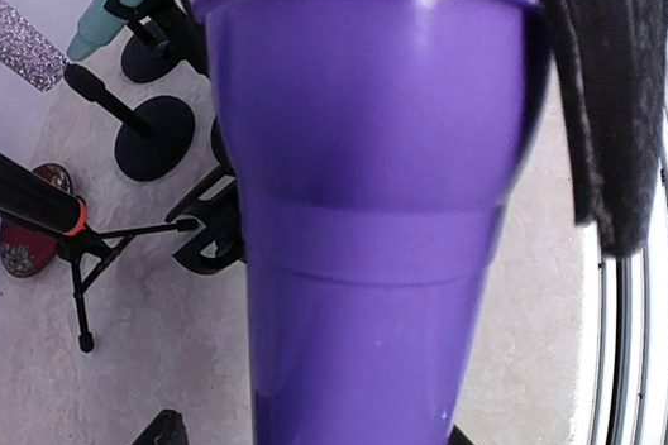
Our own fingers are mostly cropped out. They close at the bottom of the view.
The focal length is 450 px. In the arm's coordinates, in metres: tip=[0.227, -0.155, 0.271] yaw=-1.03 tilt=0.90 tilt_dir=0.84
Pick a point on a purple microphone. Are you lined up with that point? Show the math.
Purple microphone: pixel (366, 24)
Spot straight below the gripper: (417, 391)
Error right in the image: about 0.034 m (as if seen from straight overhead; perspective puts the point's pixel left of the landing spot)
Error up in the image: about 0.041 m
Image right, in the arm's axes = (cos(yaw), sin(yaw)) = (cos(-1.03), sin(-1.03)) = (0.515, -0.857)
Image up, in the arm's axes = (-sin(yaw), cos(yaw)) = (0.857, 0.515)
Move = error right * image right + error up * image up = 0.034 * (0.515, -0.857) + 0.041 * (0.857, 0.515) = (0.053, -0.008) m
New position = tip + move = (0.227, -0.155) + (0.053, -0.008) = (0.280, -0.163) m
Distance to move = sqrt(0.053^2 + (-0.008)^2) = 0.054 m
Lined up (within 0.02 m)? 0.054 >= 0.02, so no
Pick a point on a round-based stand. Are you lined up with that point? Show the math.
Round-based stand: pixel (144, 159)
Spot straight below the gripper: (417, 391)
Error right in the image: about -0.273 m
Error up in the image: about 0.255 m
Image right, in the arm's axes = (cos(yaw), sin(yaw)) = (cos(-1.03), sin(-1.03)) = (0.515, -0.857)
Image up, in the arm's axes = (-sin(yaw), cos(yaw)) = (0.857, 0.515)
Move = error right * image right + error up * image up = -0.273 * (0.515, -0.857) + 0.255 * (0.857, 0.515) = (0.078, 0.365) m
New position = tip + move = (0.227, -0.155) + (0.078, 0.365) = (0.305, 0.210) m
Distance to move = sqrt(0.078^2 + 0.365^2) = 0.373 m
Lined up (within 0.02 m)? 0.373 >= 0.02, so no
